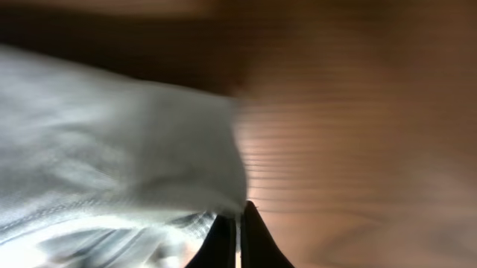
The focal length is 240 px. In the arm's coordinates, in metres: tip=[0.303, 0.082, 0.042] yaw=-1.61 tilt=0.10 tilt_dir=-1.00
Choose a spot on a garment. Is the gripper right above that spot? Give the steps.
Garment: at (121, 162)
Going straight down, the gripper lands at: (229, 160)
Gap right in the picture ~ -0.058 m
Gap up in the picture ~ 0.005 m
Picture right, in the arm's axes = (cos(yaw), sin(yaw)) = (cos(-1.61), sin(-1.61)) = (-0.039, -0.999)
Picture up, in the arm's axes = (-sin(yaw), cos(yaw)) = (0.999, -0.039)
Move = gap right * picture right + gap up * picture up = -0.058 * (-0.039, -0.999) + 0.005 * (0.999, -0.039) = (0.007, 0.058) m
Target = tip + move = (0.303, 0.082) + (0.007, 0.058) = (0.310, 0.140) m
Length of the move = sqrt(0.007**2 + 0.058**2) = 0.058 m
Lined up (within 0.02 m)? 0.058 >= 0.02, so no
